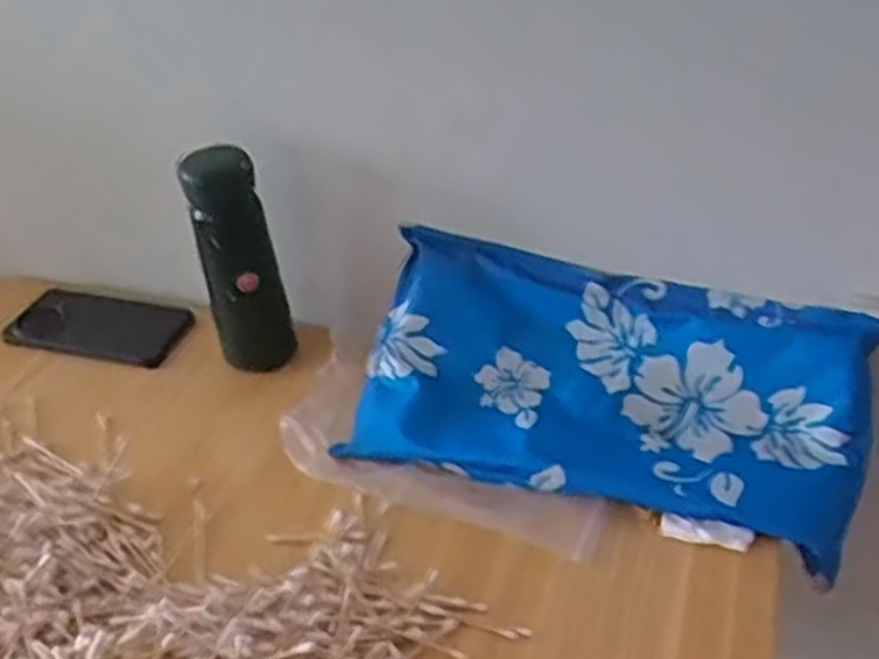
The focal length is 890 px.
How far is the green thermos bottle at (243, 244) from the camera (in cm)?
68.9
